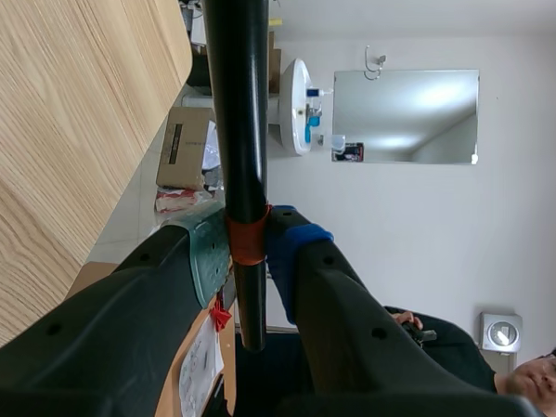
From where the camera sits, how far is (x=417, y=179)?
7.573 ft

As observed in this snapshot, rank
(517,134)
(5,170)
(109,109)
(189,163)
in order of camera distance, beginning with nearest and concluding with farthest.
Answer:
(5,170)
(109,109)
(189,163)
(517,134)

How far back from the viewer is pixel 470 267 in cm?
226.5

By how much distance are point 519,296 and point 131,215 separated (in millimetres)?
2306

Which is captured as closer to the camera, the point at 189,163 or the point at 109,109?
the point at 109,109

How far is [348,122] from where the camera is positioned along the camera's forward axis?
237.5cm

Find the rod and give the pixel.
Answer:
[235, 107]

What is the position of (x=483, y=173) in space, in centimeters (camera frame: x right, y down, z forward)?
(128.1, -22.1, 223.7)

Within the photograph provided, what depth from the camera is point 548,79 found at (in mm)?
2158

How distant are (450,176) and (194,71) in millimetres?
1697

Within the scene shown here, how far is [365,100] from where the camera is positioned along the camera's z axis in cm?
235.3

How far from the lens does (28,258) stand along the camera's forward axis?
0.297 meters

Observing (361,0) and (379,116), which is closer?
(361,0)

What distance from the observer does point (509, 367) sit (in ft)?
7.333

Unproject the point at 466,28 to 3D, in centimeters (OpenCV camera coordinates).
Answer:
(114.1, -109.2, 215.7)

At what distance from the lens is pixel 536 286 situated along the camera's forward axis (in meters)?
2.197

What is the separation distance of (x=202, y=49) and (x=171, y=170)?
2.346 ft

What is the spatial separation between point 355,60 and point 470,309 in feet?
5.777
